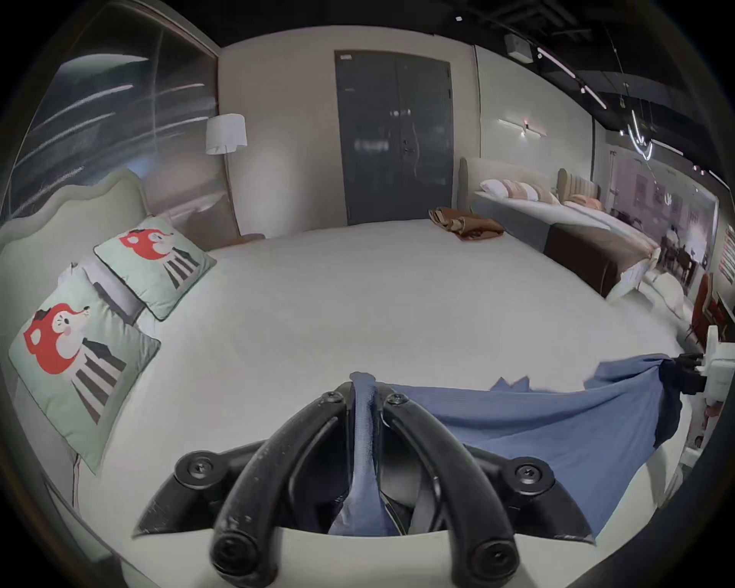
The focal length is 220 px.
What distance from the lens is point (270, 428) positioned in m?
0.27

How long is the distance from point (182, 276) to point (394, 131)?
258.4cm

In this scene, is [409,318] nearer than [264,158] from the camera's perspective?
Yes

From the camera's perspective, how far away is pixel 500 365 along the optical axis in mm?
343

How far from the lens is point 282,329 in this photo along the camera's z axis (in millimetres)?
462

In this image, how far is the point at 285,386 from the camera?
0.34 metres

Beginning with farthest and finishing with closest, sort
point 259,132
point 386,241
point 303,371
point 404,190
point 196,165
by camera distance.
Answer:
point 404,190
point 259,132
point 196,165
point 386,241
point 303,371

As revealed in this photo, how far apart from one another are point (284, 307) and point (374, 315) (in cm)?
23.5

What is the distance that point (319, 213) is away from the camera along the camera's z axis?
248.0 centimetres

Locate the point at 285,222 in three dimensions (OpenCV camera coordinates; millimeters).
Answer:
(-997, -855, 2431)

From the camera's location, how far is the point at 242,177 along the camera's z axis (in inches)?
79.06

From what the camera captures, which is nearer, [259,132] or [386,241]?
[386,241]

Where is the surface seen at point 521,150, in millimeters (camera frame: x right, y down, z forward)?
(2379, -2228, 2338)

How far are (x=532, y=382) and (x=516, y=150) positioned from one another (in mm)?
3670

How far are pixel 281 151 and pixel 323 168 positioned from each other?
0.54 metres

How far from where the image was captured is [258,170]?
2023 millimetres

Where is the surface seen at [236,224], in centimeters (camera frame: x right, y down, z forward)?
(-156.6, -82.2, 220.5)

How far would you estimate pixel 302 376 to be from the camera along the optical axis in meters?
0.36

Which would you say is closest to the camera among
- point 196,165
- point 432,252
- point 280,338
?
point 280,338

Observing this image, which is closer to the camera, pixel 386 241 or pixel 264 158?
pixel 386 241

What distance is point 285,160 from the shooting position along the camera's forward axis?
2.05 m

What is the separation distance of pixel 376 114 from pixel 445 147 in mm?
976

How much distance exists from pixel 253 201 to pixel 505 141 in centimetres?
354.0
